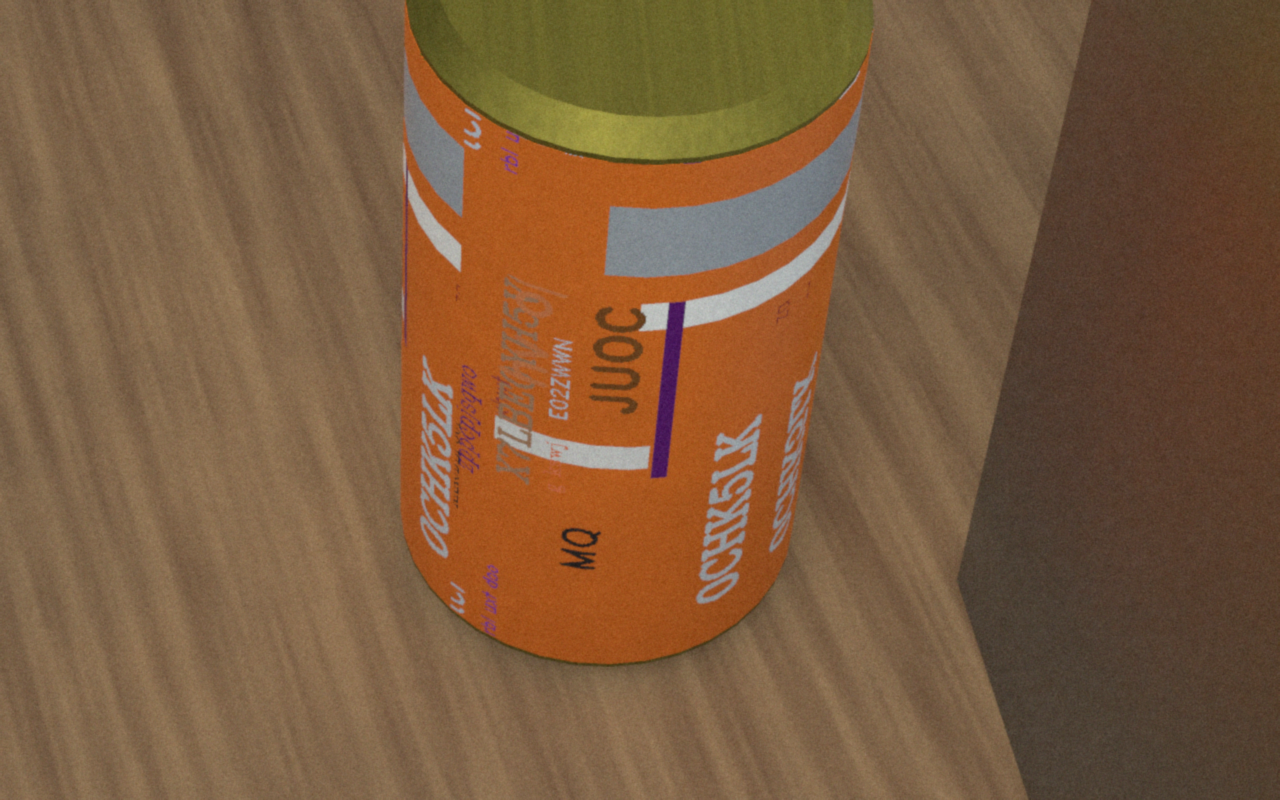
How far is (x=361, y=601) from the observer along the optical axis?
1.645ft

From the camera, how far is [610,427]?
17.57 inches

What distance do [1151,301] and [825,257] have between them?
0.193ft

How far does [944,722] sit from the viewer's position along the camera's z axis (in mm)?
493

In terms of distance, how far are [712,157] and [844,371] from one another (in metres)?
0.14

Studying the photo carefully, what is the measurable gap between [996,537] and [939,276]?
0.09m

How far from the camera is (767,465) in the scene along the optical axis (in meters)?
0.47

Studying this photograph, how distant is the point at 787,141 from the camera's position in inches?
16.23

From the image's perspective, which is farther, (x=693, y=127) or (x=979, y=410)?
(x=979, y=410)

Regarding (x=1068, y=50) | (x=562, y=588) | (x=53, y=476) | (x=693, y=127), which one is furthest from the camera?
(x=1068, y=50)

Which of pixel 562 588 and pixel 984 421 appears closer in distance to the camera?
pixel 562 588

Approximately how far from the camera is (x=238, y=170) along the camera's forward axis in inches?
22.28

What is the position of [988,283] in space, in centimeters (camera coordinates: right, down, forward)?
(6.4, -2.1, 55.9)

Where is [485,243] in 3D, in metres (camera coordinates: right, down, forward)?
(-0.022, -0.022, 0.427)

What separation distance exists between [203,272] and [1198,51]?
227 mm

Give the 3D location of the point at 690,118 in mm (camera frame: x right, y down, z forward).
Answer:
(7, -38, 406)

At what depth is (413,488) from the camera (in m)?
0.49

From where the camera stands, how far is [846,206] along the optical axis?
1.870 ft

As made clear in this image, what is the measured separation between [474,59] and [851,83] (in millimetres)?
52

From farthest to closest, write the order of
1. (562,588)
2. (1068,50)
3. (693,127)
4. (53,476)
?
(1068,50) → (53,476) → (562,588) → (693,127)

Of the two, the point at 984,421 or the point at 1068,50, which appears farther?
the point at 1068,50

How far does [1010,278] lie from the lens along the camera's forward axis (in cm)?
56.0

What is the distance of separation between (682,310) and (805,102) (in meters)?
0.04
